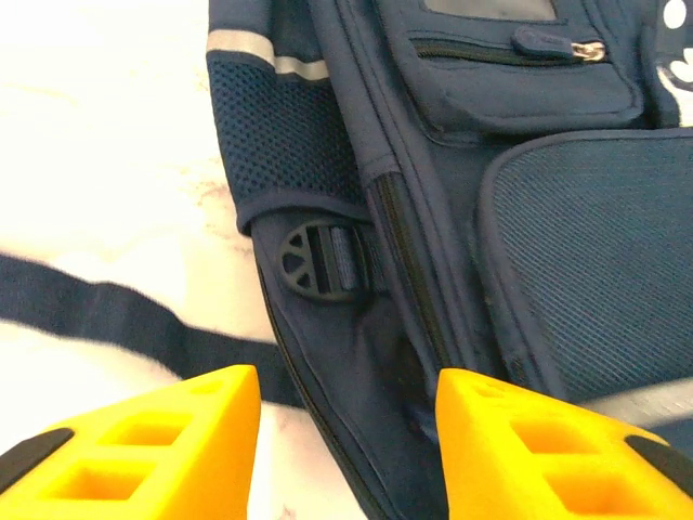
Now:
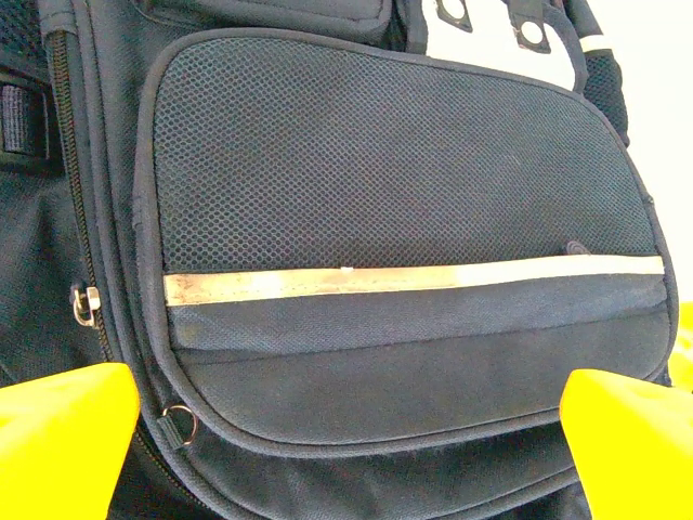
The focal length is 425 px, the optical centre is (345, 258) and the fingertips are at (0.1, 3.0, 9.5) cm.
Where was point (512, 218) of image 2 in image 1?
out of view
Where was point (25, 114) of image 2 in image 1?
[349, 251]
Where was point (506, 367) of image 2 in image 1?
out of view
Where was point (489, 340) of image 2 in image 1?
out of view
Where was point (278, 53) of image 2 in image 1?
[573, 156]
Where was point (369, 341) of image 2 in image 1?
out of view
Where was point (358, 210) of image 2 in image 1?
out of view
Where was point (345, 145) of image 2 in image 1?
[654, 234]
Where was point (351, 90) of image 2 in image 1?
[640, 177]
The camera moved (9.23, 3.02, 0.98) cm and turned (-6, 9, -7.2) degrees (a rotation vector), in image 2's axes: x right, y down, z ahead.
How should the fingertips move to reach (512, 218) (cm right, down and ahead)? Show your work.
Match in image 1: out of view, so can't triangulate
Depth by eye ≈ 18.5 cm
Right of the camera = (x − centre x) × depth / focal length = (512 − 345) × 18.5 / 425 = 7.3 cm
Down from the camera = (y − centre y) × depth / focal length = (218 − 258) × 18.5 / 425 = -1.7 cm
Offset = (right, down, depth) − fingertips = (7.3, -1.7, 18.5) − (0.1, 3.0, 9.5) = (7.2, -4.7, 9.0) cm
Between the fingers? no
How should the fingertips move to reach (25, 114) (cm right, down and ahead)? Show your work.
Match in image 1: (349, 251)
Lens distortion: small
Corrected for the turn = (349, 251) rotated by (6, -9, 7.2) degrees = (285, 202)
Shift in x = 285 − 25 = 260 px
Pixels from centre = 285 − 345 = -60 px
Depth = (focal length × move right − pixels from centre × move ahead) / shift = (425 × 9.23 − (-60) × 0.98) / 260 = (3922.75 − (-58.8)) / 260 = 3981.55 / 260 = 15.3 cm
Right of the camera ≈ -11.7 cm
Down from the camera ≈ -5.2 cm
Offset = (right, down, depth) − fingertips = (-11.7, -5.2, 15.3) − (0.1, 3.0, 9.5) = (-11.8, -8.2, 5.8) cm
Between the fingers? no
